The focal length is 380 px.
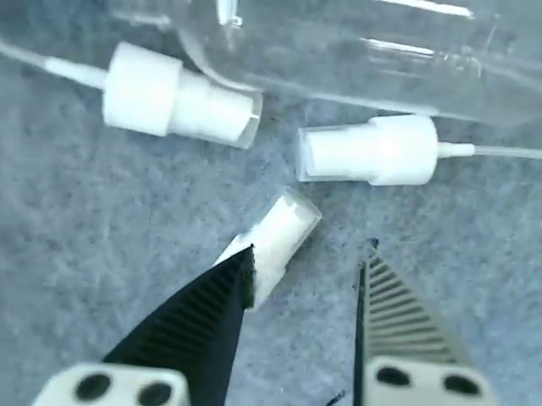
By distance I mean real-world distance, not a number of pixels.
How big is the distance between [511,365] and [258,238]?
5.90 inches

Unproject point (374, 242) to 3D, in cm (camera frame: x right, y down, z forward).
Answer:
(4.0, 1.6, 14.8)

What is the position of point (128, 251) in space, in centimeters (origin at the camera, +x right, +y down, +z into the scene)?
(-5.2, 1.8, 14.0)

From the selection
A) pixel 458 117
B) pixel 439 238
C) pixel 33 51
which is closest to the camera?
pixel 33 51

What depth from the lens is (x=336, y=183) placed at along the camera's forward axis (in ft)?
0.45

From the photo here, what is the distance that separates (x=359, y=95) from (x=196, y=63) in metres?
0.05

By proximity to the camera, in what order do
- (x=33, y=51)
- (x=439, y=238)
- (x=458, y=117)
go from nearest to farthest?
(x=33, y=51)
(x=458, y=117)
(x=439, y=238)

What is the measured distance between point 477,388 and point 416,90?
9.0cm

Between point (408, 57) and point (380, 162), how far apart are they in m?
0.04

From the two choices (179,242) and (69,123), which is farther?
(179,242)

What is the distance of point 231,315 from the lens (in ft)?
0.34

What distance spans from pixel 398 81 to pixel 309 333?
107 millimetres

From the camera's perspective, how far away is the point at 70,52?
11.1 cm

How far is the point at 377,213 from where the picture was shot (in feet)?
0.47

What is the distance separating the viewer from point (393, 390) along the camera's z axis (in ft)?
0.23

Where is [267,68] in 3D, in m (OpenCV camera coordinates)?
(-0.001, -0.041, 0.118)

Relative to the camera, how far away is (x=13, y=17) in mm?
106

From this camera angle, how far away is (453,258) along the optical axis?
0.15 m

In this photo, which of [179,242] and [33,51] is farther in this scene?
[179,242]

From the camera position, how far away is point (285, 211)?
0.429 feet

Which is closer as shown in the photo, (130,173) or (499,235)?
(130,173)

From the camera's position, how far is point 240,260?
0.12m

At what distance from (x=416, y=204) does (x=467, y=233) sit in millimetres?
27
